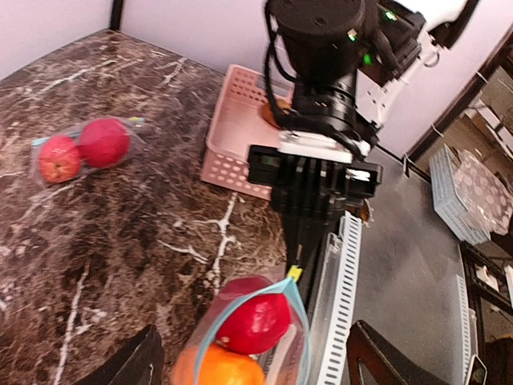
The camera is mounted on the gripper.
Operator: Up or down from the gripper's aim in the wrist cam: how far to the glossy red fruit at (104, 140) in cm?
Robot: 1.8 centimetres up
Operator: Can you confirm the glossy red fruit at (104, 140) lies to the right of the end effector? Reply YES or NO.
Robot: NO
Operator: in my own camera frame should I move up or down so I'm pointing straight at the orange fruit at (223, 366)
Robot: down
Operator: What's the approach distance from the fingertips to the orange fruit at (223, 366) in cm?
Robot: 5.1 centimetres
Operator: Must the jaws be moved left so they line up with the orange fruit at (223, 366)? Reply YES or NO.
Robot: YES
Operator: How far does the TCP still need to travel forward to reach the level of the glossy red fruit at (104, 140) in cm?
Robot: 26.5 centimetres
